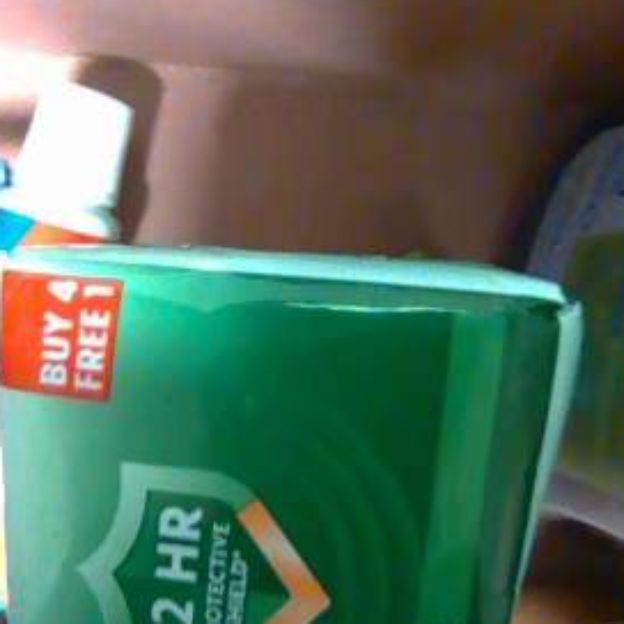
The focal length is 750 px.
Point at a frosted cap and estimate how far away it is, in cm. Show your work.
Pixel: (69, 161)
Edges: (59, 199), (95, 90)
Size in pixels = sqrt((95 - 59)^2 + (199 - 90)^2) = 115 px
Real size: about 1.9 cm
Distance = focal length * real size / size in pixels = 750 * 1.9 / 115 = 12.4 cm
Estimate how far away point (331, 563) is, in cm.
6.3
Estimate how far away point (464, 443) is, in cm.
6.0
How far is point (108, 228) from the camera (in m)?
0.13
